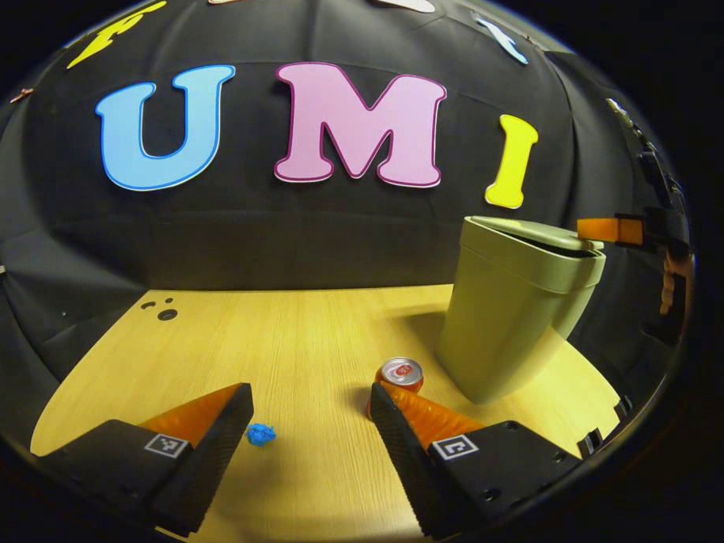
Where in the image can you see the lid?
(526, 233)

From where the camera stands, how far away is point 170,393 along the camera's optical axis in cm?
27.6

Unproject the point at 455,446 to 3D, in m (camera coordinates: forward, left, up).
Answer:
(0.073, -0.043, -0.077)

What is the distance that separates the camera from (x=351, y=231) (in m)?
0.573

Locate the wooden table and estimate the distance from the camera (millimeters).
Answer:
(278, 332), 488 millimeters

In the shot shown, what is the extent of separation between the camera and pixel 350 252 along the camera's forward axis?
1.982 feet

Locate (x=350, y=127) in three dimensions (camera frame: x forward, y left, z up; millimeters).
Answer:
(438, 6, 332)

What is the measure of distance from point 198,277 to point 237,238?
169 mm

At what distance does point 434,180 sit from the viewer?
0.540 m

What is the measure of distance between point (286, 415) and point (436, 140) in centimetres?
66.9

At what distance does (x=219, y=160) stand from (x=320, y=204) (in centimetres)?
24.0

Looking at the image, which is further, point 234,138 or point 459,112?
point 459,112

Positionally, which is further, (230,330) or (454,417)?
(230,330)

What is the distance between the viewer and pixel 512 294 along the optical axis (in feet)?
0.924

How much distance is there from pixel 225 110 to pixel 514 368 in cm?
70.9

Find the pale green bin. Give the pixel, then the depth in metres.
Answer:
[503,324], 0.299 metres

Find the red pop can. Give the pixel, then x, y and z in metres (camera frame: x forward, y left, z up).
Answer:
(401,372), at (0.291, -0.054, -0.140)

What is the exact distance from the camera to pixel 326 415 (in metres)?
0.317

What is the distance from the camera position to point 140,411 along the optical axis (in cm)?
21.6

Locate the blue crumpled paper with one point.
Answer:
[261, 433]

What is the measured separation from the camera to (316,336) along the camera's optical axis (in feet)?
1.626

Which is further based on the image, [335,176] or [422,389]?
[335,176]
